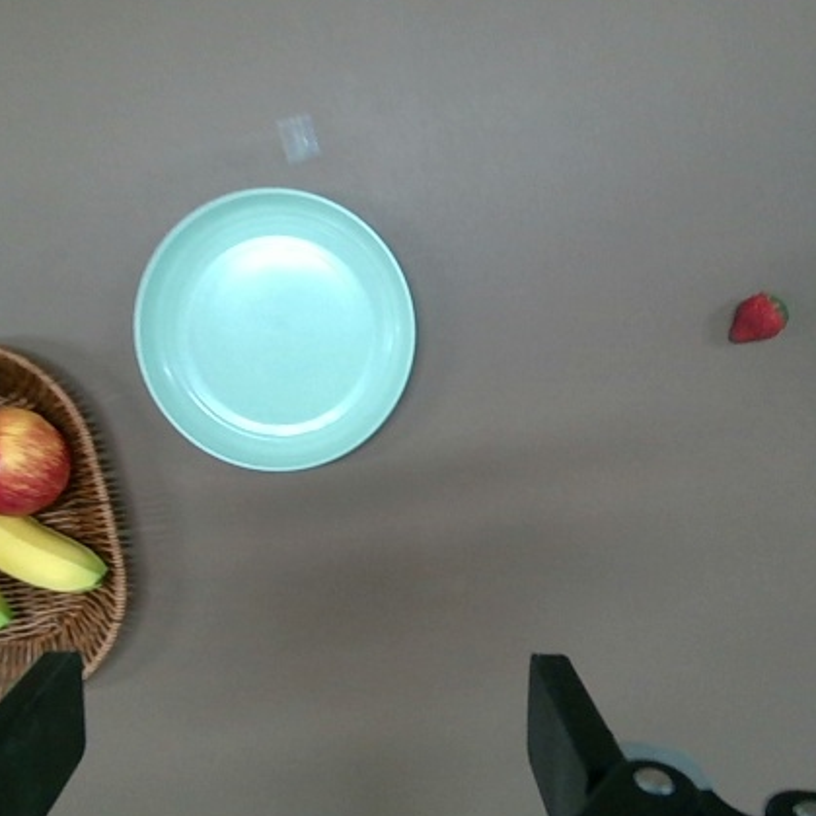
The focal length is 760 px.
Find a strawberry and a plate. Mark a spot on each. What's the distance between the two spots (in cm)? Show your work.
Strawberry: pixel (760, 318), depth: about 50.6 cm
Plate: pixel (277, 330), depth: about 54.7 cm
Gap across the image: about 33.0 cm
Depth gap = 54.7 - 50.6 = 4.1 cm
Total distance = sqrt(gap across the image^2 + depth gap^2) = sqrt(33.0^2 + 4.1^2) = 33.3 cm
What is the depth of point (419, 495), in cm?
56.2
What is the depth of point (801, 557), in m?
0.55
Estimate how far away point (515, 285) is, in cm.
54.0
